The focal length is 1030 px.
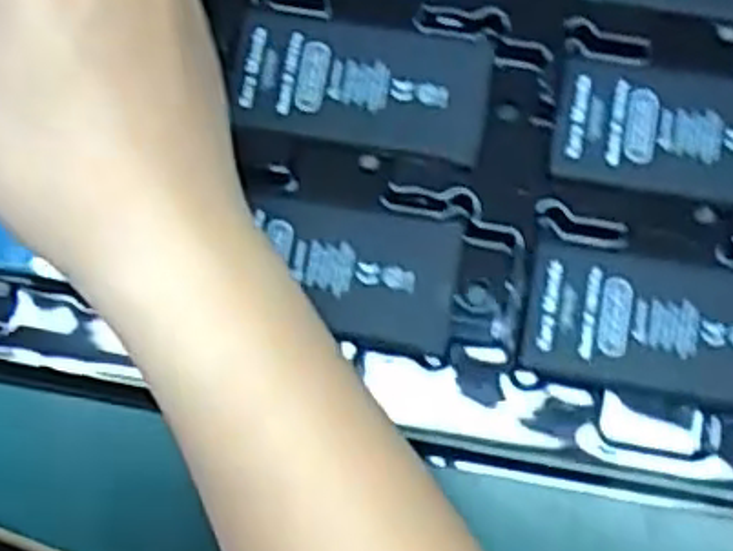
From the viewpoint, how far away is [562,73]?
0.333 m

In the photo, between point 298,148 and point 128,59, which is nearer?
point 128,59

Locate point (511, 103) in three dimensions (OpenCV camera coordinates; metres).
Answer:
(0.048, -0.057, 0.339)

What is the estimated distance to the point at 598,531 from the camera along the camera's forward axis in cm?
31.1

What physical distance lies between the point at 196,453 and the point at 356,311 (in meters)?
0.088

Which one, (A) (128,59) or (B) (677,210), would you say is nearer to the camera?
(A) (128,59)

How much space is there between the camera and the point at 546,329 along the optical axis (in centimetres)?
32.2

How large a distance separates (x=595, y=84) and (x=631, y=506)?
134 mm

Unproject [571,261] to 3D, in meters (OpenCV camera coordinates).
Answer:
(0.064, -0.004, 0.323)

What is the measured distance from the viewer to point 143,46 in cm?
24.8

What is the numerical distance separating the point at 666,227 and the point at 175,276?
0.163 metres

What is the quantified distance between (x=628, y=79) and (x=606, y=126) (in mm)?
18

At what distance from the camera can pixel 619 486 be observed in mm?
313

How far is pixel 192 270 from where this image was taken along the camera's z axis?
0.246m

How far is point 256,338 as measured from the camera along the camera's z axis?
0.254 meters

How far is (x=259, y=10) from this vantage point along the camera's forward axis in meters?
0.346

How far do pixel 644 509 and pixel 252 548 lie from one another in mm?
126

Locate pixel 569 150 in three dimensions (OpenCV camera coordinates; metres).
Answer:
(0.066, -0.040, 0.331)

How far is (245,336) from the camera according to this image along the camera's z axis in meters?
0.252

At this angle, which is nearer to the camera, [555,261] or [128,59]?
[128,59]

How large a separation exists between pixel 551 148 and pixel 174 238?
0.141 metres
